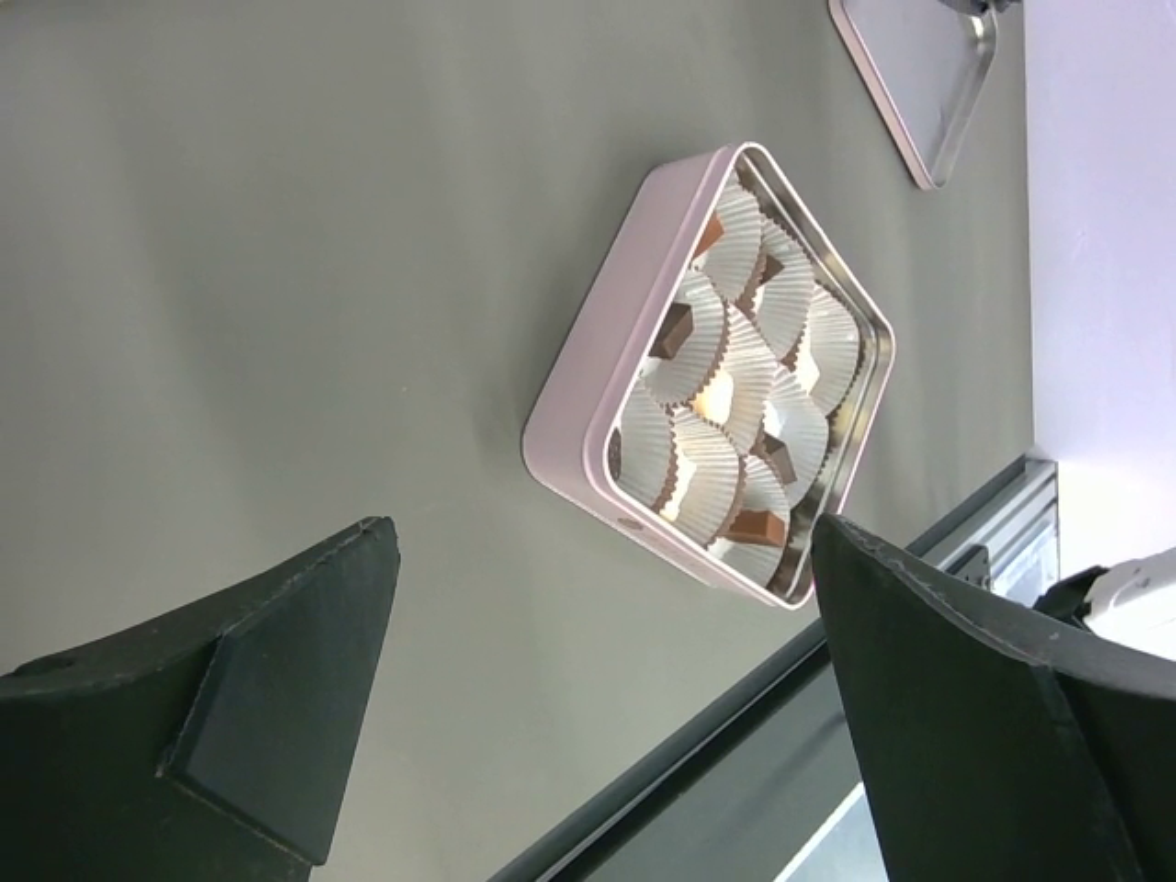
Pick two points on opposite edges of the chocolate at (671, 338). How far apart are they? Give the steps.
Real span: about 2.9 cm
Endpoints: (662, 358), (687, 305)
Span in the image = sqrt((687 - 662)^2 + (358 - 305)^2) = 59 px
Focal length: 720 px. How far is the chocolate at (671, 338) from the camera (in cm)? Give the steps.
Depth = focal length * real span / span in the image = 720 * 2.9 / 59 = 35.4 cm
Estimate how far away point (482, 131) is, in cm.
30.2
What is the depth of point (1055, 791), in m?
0.07
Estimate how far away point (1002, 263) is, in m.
0.67
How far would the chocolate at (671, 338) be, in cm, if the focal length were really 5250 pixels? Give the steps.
Depth = focal length * real span / span in the image = 5250 * 2.9 / 59 = 258.1 cm
